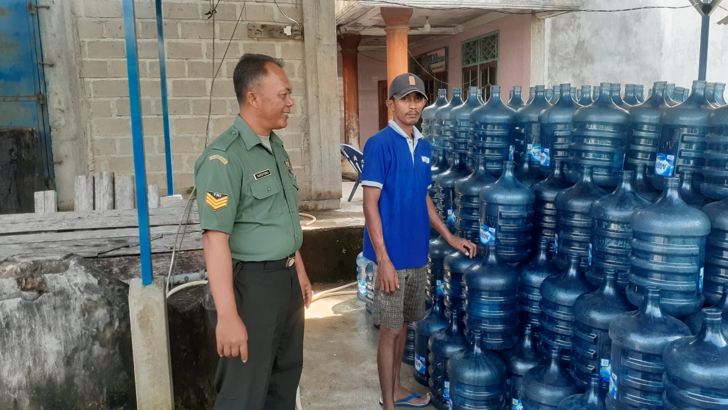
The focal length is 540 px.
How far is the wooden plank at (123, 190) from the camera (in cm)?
459.4
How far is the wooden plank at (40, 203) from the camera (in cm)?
468.4
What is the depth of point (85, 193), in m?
4.520
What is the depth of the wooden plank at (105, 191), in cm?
455.5
